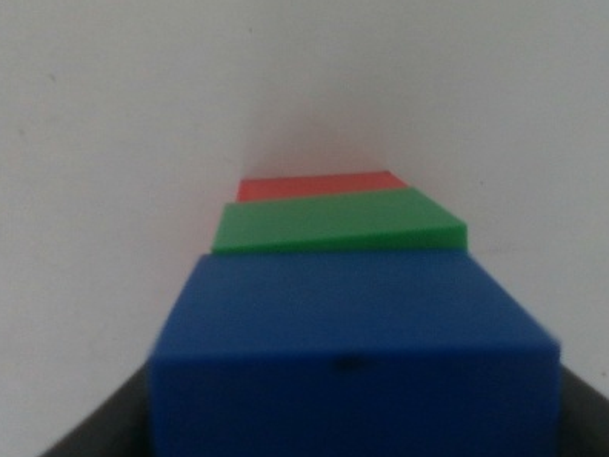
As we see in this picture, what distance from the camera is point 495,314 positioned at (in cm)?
11.6

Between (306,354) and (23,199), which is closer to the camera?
(306,354)

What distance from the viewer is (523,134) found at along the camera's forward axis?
0.767ft

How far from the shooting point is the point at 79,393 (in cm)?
24.4

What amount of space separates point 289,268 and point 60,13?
0.131 metres

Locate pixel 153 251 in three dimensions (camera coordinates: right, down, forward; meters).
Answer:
(-0.051, 0.008, 0.236)

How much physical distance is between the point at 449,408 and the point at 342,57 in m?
0.151

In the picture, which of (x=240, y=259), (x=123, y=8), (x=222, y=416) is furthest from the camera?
(x=123, y=8)

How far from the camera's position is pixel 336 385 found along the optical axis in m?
0.099

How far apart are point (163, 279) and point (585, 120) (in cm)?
15.3

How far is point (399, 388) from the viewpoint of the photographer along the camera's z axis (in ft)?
0.328

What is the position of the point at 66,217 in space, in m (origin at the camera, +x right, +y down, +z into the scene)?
(-0.078, -0.004, 0.233)

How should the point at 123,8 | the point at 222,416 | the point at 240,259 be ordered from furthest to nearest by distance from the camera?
the point at 123,8 > the point at 240,259 > the point at 222,416

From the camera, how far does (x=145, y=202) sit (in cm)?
23.2

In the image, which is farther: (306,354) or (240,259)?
(240,259)

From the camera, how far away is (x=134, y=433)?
3.58 inches

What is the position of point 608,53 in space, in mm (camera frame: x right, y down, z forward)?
(102, -59, 230)

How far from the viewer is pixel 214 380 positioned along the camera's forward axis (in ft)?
0.322

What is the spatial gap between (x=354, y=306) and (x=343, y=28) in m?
0.132

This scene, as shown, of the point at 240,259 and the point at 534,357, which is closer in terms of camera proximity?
the point at 534,357

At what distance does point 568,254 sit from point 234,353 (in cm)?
17.6

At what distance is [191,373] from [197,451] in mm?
11

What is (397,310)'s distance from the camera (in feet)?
0.384
